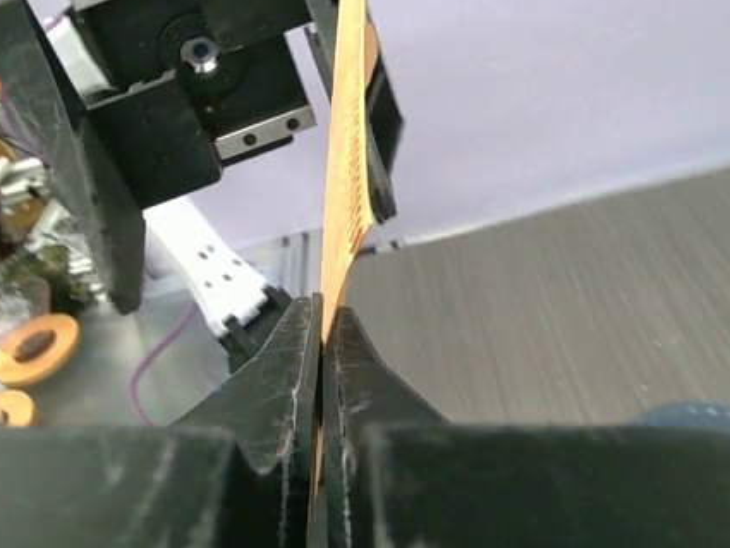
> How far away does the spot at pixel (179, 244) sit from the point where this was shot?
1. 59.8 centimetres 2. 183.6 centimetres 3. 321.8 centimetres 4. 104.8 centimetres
1. 59.8 centimetres
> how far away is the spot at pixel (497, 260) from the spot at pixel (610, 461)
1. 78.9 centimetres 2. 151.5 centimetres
1. 78.9 centimetres
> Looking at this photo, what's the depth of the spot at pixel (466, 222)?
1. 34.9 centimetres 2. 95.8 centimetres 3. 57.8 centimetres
2. 95.8 centimetres
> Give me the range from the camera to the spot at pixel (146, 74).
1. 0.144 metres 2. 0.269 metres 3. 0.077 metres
2. 0.269 metres
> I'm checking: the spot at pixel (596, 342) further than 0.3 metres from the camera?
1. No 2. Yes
2. Yes
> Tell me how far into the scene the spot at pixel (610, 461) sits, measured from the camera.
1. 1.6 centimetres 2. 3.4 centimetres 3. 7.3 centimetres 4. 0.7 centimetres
2. 3.4 centimetres
